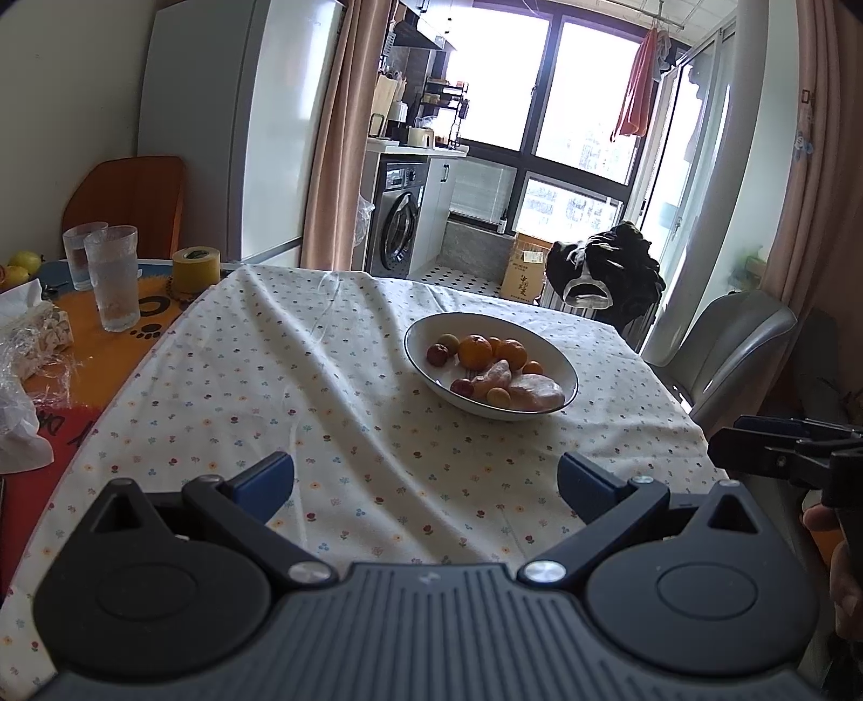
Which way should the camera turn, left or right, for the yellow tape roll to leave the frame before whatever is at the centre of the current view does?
Right.
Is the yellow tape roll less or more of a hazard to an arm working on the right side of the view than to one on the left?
Less.
